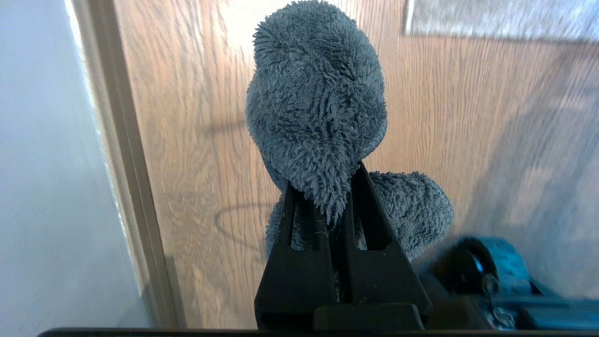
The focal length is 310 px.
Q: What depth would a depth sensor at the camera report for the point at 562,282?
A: 63.0 centimetres or so.
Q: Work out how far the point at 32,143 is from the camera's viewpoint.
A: Maybe 31.3 centimetres.
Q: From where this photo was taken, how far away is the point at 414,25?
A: It's about 42.4 centimetres away.
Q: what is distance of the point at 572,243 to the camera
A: Around 58.9 centimetres.
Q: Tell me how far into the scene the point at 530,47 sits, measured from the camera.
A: Maybe 44.0 centimetres.
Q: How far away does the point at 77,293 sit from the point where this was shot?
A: Maybe 39.7 centimetres.
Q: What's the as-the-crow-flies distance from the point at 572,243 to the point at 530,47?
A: My estimate is 40.0 centimetres.
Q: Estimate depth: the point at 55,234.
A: Somewhere near 35.4 centimetres.
